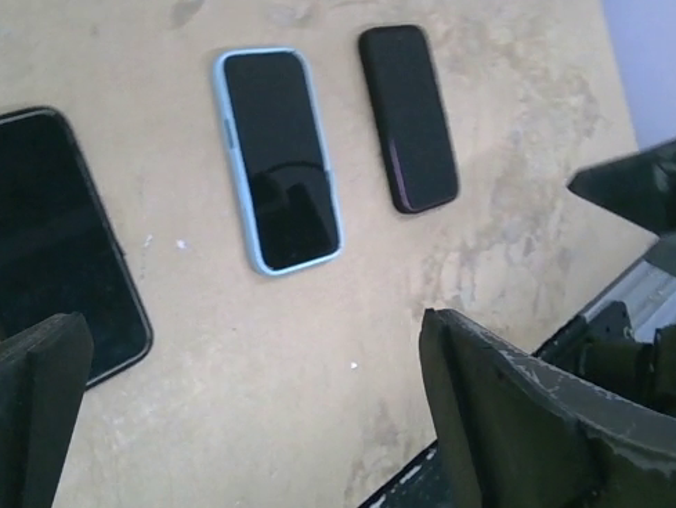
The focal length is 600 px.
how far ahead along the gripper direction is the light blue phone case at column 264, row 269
16.0 centimeters
